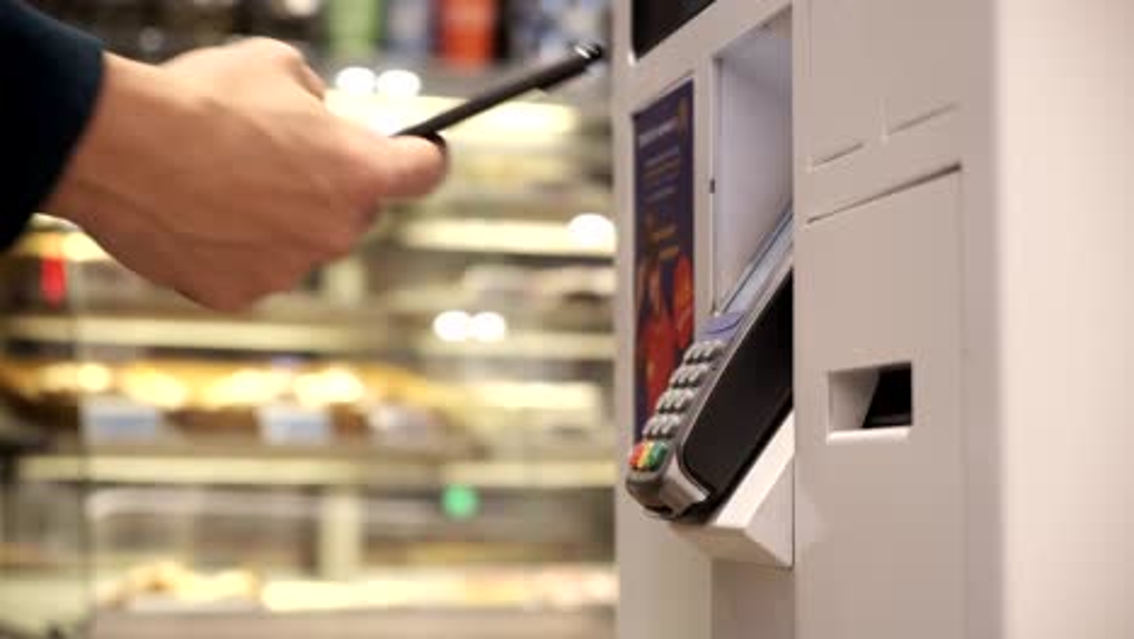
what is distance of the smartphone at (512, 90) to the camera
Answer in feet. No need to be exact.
5
